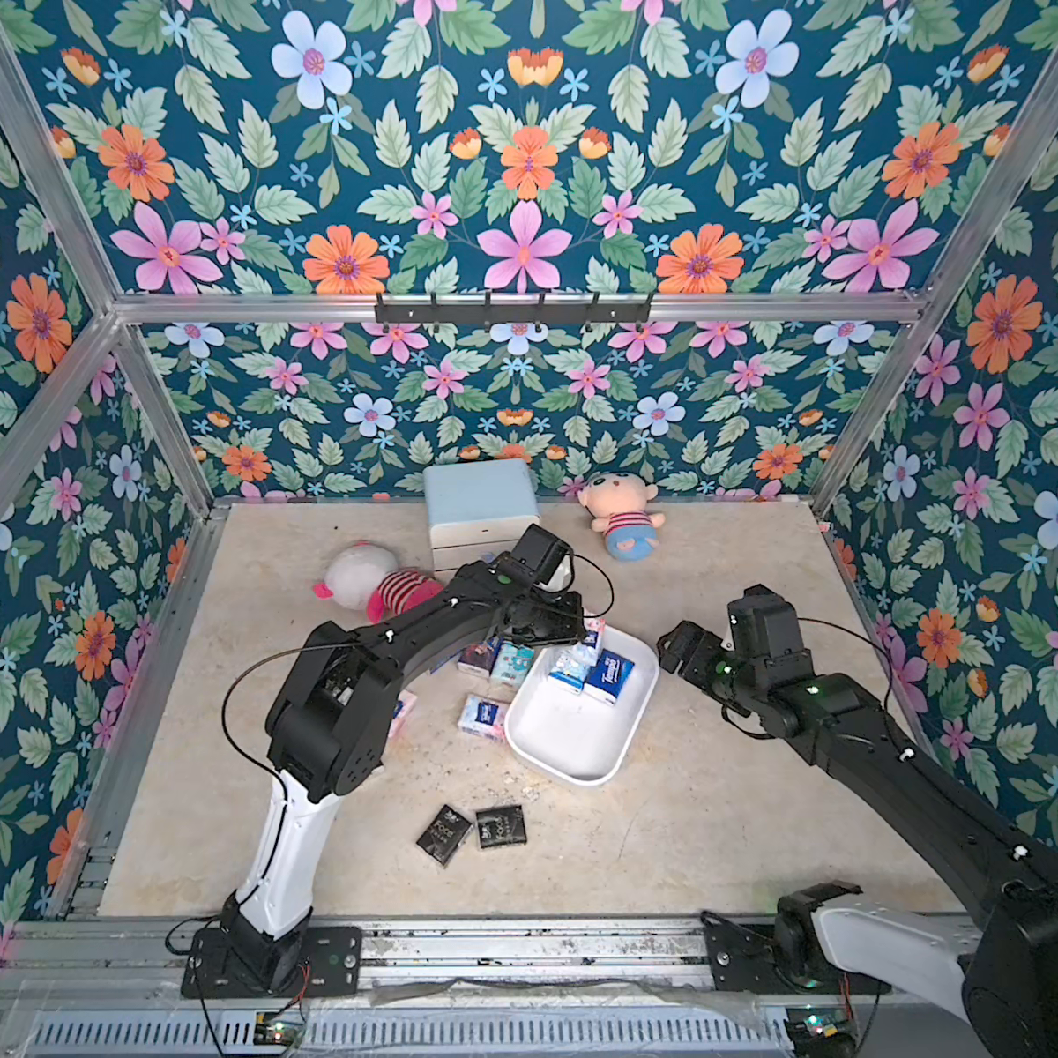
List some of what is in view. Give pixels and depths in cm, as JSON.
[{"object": "black packet", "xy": [447, 828], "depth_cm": 83.0}, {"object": "black packet", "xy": [497, 826], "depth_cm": 83.3}, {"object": "black hook rail", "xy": [434, 314], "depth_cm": 93.9}]
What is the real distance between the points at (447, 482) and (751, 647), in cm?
54.3
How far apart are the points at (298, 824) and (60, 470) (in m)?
0.616
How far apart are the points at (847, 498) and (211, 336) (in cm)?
113.6
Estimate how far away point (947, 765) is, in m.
0.945
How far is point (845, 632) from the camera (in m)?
0.726
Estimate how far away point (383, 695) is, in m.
0.530
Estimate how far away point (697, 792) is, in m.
0.885
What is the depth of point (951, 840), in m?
0.466
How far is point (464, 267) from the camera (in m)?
0.913
